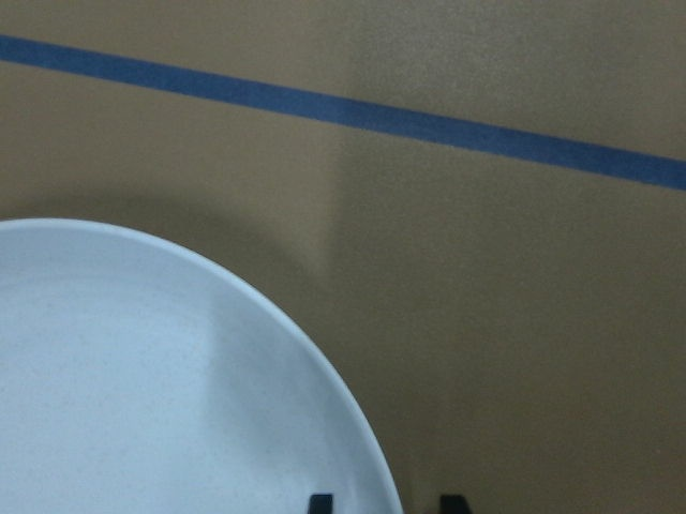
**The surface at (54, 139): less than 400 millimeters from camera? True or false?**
true

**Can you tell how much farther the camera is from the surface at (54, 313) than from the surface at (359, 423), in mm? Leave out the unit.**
28

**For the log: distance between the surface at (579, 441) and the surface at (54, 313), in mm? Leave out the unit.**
186

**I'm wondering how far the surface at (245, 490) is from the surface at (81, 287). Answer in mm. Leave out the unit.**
89

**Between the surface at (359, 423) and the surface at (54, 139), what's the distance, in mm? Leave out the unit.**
153

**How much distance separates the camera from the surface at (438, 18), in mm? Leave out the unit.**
181

